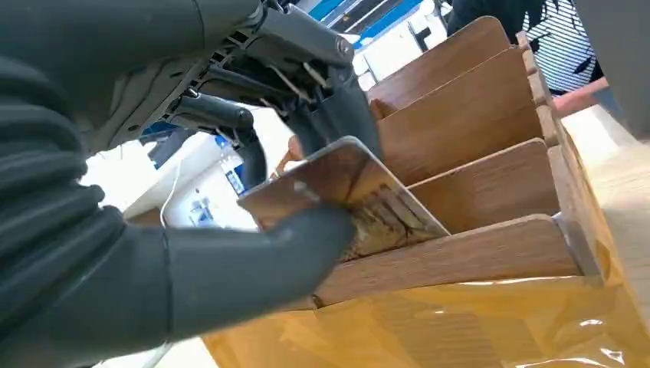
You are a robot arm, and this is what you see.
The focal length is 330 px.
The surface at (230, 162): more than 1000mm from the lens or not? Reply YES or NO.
NO

